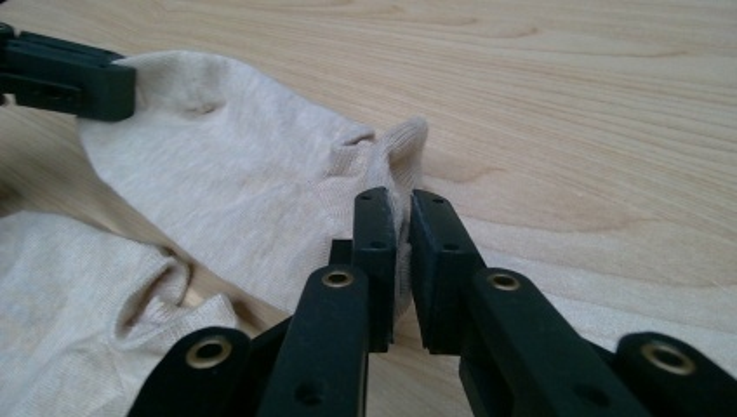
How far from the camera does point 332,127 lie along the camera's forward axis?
0.15 metres

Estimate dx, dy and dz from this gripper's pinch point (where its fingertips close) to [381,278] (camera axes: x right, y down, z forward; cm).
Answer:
(-0.6, 0.8, -3.5)

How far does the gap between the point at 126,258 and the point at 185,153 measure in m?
0.05

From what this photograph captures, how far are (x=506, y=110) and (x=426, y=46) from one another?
65 millimetres

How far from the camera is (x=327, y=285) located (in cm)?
7.0

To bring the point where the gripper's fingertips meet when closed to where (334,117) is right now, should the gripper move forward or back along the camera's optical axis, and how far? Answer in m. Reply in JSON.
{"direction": "forward", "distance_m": 0.046}

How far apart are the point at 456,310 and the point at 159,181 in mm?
136

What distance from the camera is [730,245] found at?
4.64 inches

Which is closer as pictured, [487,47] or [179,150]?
[179,150]

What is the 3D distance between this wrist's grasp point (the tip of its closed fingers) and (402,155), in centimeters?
2.4

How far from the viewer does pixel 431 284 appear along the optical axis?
0.253ft

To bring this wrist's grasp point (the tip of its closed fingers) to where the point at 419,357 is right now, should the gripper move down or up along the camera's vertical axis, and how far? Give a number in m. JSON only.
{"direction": "down", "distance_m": 0.039}

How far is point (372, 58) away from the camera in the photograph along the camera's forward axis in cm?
20.5

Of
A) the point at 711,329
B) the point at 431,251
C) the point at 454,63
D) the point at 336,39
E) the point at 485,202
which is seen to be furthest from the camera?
the point at 336,39

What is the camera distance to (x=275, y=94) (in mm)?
166

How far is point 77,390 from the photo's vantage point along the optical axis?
129 mm

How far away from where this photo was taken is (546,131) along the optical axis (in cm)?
15.6

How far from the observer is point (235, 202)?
13.8 centimetres

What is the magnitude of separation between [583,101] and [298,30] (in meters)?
0.17

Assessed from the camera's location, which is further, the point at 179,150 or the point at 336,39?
the point at 336,39

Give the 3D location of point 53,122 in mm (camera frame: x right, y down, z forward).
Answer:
(-189, -51, 225)

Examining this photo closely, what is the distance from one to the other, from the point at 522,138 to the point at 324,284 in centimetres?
12.0

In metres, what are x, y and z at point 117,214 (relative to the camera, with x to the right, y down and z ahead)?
(-0.115, 0.003, 0.172)

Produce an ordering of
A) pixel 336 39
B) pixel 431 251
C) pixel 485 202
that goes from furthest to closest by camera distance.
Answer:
pixel 336 39
pixel 485 202
pixel 431 251

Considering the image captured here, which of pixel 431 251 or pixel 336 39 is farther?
pixel 336 39

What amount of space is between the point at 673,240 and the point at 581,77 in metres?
0.09

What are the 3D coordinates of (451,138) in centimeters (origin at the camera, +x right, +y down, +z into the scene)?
(3.6, -3.0, 16.3)
